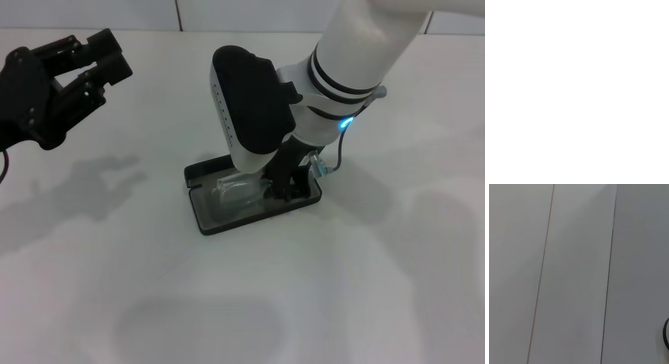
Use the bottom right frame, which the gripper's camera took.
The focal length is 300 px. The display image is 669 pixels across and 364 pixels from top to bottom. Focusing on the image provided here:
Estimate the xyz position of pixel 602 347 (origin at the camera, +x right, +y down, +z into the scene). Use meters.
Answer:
(0.080, 0.249, 1.002)

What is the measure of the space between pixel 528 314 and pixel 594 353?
0.370m

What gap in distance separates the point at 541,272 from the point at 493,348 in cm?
21.3

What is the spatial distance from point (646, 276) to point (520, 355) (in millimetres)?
540

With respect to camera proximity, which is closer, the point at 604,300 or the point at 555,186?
the point at 555,186

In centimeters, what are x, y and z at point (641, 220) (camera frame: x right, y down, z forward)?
(22.2, -19.1, 106.3)

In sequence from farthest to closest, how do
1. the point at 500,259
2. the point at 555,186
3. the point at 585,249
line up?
1. the point at 585,249
2. the point at 555,186
3. the point at 500,259

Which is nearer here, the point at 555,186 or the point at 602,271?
the point at 555,186

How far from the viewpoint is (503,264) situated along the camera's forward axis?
0.582 metres

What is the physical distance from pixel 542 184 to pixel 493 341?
0.369 meters

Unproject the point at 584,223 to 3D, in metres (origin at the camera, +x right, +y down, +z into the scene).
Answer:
(0.017, -0.152, 0.902)

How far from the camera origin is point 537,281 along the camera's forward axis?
68.1cm

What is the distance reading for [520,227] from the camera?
628 mm

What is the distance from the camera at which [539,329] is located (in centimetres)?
68.6

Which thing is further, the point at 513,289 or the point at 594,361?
the point at 594,361

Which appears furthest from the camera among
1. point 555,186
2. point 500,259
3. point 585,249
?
point 585,249

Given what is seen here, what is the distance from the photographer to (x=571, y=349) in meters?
0.816

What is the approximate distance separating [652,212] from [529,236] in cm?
55.1

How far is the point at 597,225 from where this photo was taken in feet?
3.225

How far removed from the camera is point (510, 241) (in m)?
0.600

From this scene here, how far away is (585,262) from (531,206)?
0.964 ft

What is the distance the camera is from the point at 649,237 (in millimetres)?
1034

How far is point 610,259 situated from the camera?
1078mm
